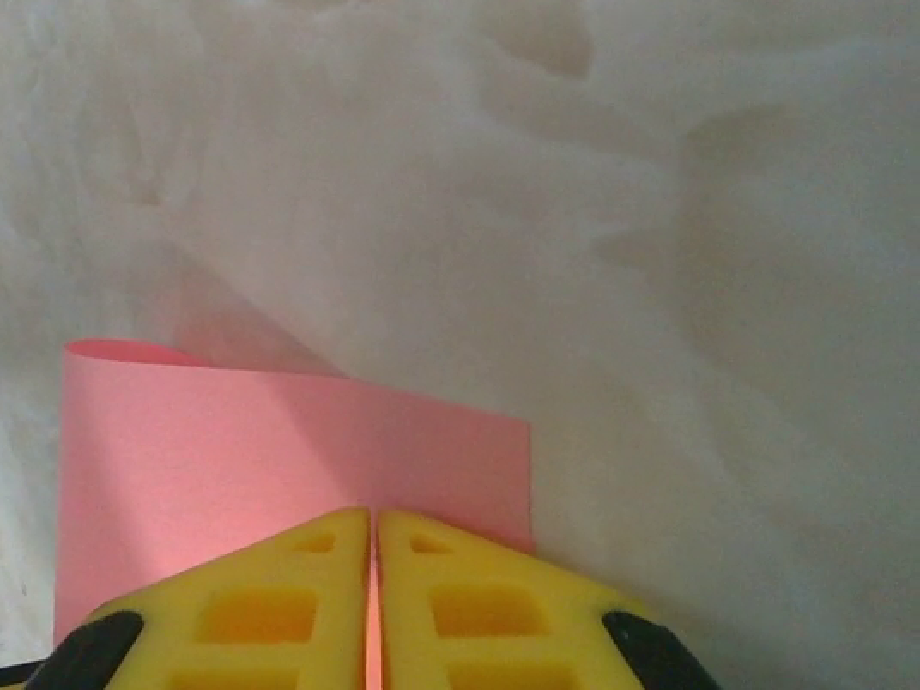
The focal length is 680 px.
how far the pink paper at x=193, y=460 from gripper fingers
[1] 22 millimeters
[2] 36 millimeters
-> 2
